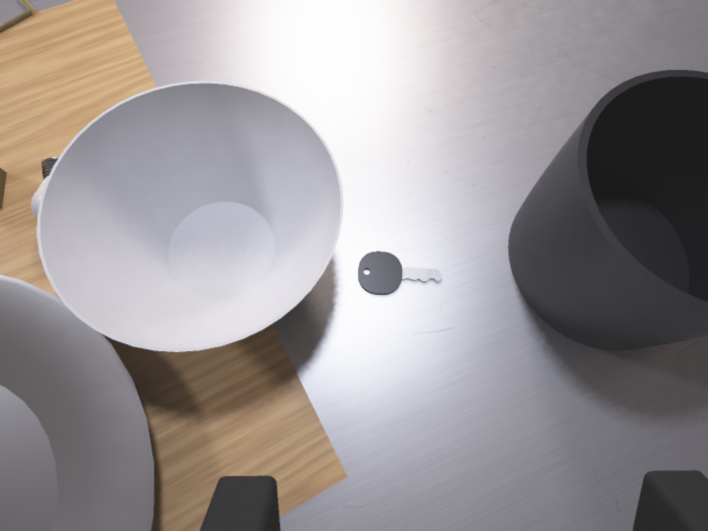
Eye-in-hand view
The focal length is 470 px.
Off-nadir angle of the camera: 20 deg
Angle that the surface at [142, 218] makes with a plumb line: 38 deg
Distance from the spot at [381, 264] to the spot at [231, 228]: 0.093 meters
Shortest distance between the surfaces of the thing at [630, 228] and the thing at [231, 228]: 0.101 meters
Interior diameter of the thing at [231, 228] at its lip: 0.139 meters
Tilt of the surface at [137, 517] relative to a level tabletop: 19 deg
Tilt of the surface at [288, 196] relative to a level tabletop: 53 deg
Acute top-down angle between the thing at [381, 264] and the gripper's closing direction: 3 deg
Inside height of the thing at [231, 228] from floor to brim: 0.059 meters
